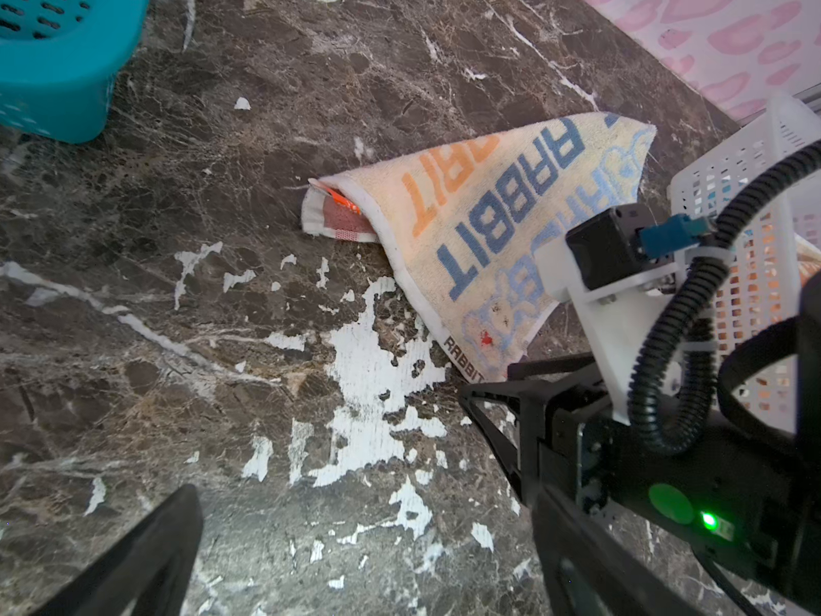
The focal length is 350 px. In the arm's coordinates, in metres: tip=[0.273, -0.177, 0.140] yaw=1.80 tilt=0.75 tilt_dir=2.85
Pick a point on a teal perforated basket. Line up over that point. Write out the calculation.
Teal perforated basket: at (15, 62)
Where the gripper would land: (269, 431)
Gap right in the picture: about -0.093 m
Gap up in the picture: about 0.114 m
Picture right, in the arm's axes = (cos(yaw), sin(yaw)) = (cos(1.80), sin(1.80)) = (-0.227, 0.974)
Picture up, in the arm's axes = (-sin(yaw), cos(yaw)) = (-0.974, -0.227)
Move = gap right * picture right + gap up * picture up = -0.093 * (-0.227, 0.974) + 0.114 * (-0.974, -0.227) = (-0.090, -0.116) m
Goal = tip + move = (0.273, -0.177) + (-0.090, -0.116) = (0.183, -0.293) m
Length of the move = sqrt((-0.090)^2 + (-0.116)^2) = 0.147 m
Lined up to begin with (within 0.02 m)? 0.147 >= 0.02, so no
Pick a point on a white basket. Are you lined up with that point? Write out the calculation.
White basket: at (764, 287)
Where the gripper would land: (269, 431)
Gap right in the picture: about 0.435 m
Gap up in the picture: about 0.104 m
Picture right, in the arm's axes = (cos(yaw), sin(yaw)) = (cos(1.80), sin(1.80)) = (-0.227, 0.974)
Picture up, in the arm's axes = (-sin(yaw), cos(yaw)) = (-0.974, -0.227)
Move = gap right * picture right + gap up * picture up = 0.435 * (-0.227, 0.974) + 0.104 * (-0.974, -0.227) = (-0.200, 0.400) m
Goal = tip + move = (0.273, -0.177) + (-0.200, 0.400) = (0.073, 0.223) m
Length of the move = sqrt((-0.200)^2 + 0.400^2) = 0.447 m
Lined up (within 0.02 m)? 0.447 >= 0.02, so no
